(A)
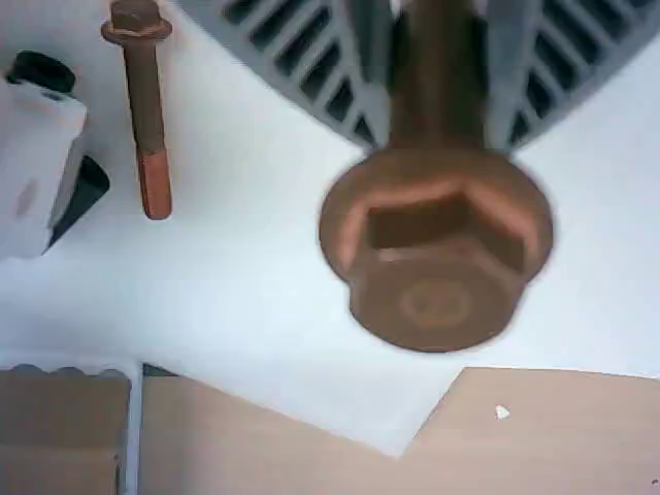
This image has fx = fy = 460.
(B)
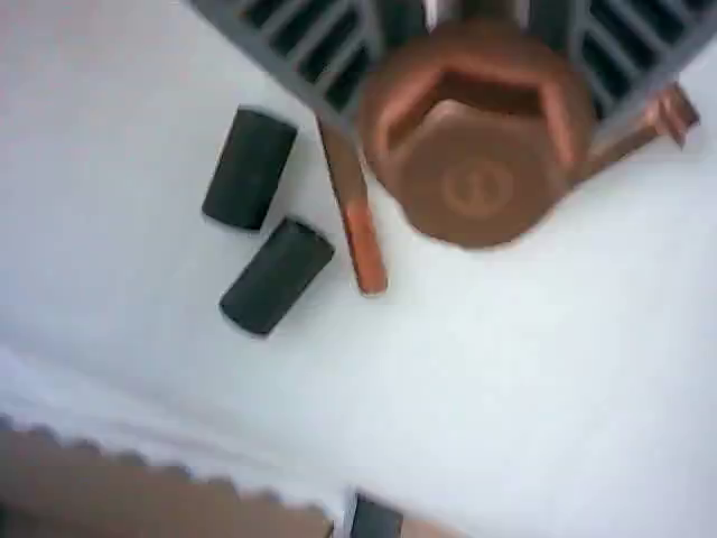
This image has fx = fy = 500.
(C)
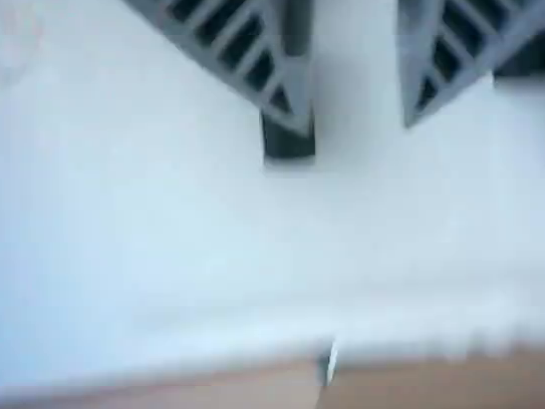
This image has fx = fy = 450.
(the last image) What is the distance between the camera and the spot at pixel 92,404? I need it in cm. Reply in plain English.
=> Measured from the camera, the spot at pixel 92,404 is 26.3cm away.
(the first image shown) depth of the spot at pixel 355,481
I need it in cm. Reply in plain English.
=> The spot at pixel 355,481 lies at roughly 24.5cm from the camera.
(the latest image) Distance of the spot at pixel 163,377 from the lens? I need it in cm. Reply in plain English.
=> The distance between the camera and the spot at pixel 163,377 comes out to 27.3cm.
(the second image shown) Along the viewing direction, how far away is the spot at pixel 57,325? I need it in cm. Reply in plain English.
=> Relative to the camera, the spot at pixel 57,325 sits at a depth of 29.2cm.
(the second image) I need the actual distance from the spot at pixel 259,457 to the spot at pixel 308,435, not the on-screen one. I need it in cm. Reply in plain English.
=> The vector from the spot at pixel 259,457 to the spot at pixel 308,435 has a length of 3.0cm.
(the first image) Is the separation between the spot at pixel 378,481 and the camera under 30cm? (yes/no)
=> Yes
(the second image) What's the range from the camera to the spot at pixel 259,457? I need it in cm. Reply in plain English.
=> From where the picture was taken, the spot at pixel 259,457 is about 28.9cm away.
